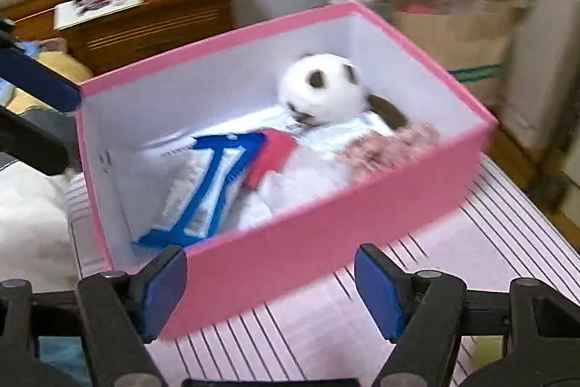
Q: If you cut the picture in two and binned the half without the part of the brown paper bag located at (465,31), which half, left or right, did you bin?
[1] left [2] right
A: 1
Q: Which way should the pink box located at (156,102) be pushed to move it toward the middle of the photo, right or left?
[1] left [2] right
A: 2
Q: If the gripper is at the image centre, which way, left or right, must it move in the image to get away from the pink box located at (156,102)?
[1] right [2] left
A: 1
